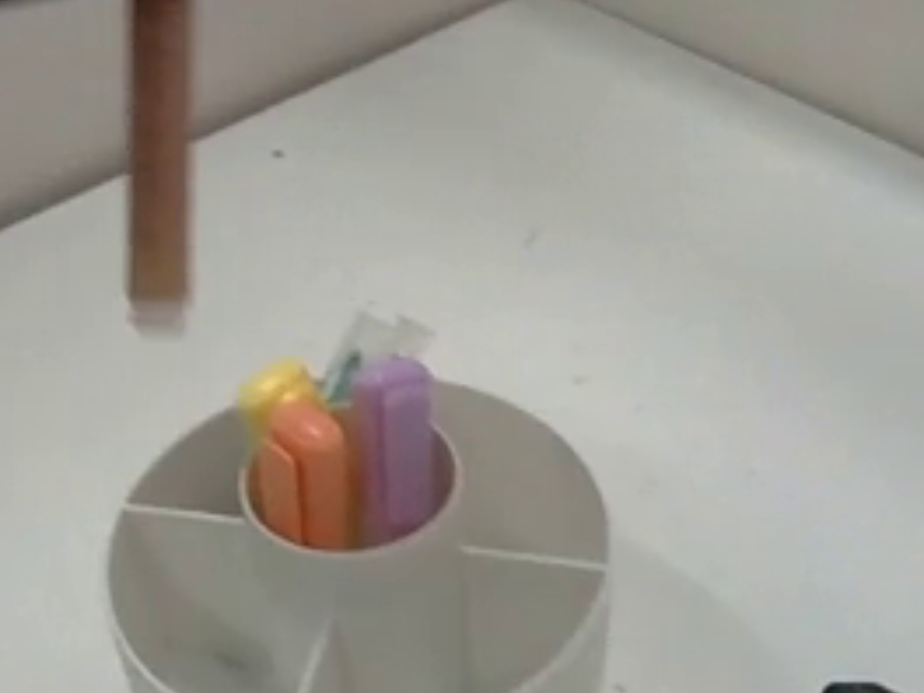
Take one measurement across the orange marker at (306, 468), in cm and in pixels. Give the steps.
Physical size ~ 3.8 cm
Edge pixels: (306, 404), (306, 544)
Size in pixels = 544 - 404 = 140 px
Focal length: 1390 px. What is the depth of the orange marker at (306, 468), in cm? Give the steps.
Depth = focal length * physical size / size in pixels = 1390 * 3.8 / 140 = 37.7 cm
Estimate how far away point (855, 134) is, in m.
0.712
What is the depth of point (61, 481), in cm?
56.0
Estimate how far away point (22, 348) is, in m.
0.624
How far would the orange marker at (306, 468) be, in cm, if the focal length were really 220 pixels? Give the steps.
Depth = focal length * physical size / size in pixels = 220 * 3.8 / 140 = 6.0 cm
